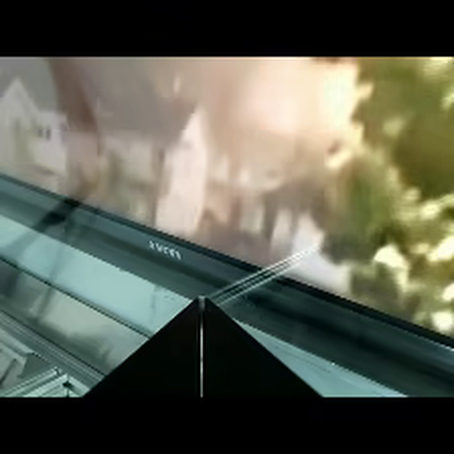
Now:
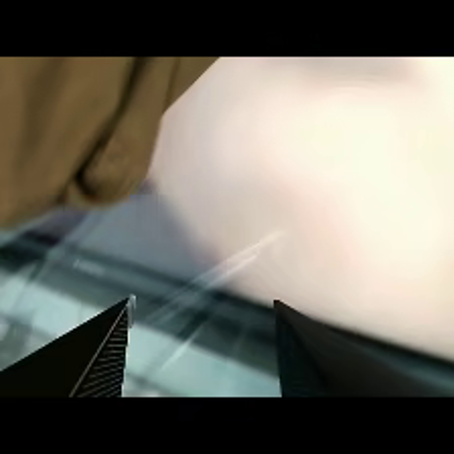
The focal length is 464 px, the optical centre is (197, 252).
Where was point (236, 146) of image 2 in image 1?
[352, 138]
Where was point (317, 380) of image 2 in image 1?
on the gripper
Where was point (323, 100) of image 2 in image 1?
out of view
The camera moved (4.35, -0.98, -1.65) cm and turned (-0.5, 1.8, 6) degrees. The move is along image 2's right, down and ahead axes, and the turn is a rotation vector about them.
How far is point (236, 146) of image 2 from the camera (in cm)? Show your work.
Match in image 1: (352, 138)
Lens distortion: small
Corrected for the turn = (352, 138) rotated by (0.5, -1.8, -6) degrees = (323, 120)
Disparity in x = 323 − 236 = 87 px
Pixels from centre = 323 − 197 = 126 px
Depth = (focal length × move right − pixels from centre × move ahead) ÷ disparity = (464 × 4.35 − 126 × (-1.65)) ÷ 87 = (2018.4 − (-207.9)) ÷ 87 = 2226.3 ÷ 87 = 25.6 cm
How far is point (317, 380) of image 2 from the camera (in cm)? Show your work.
Match in image 1: it moves with the camera, so can't triangulate
Depth by eye ≈ 14.6 cm
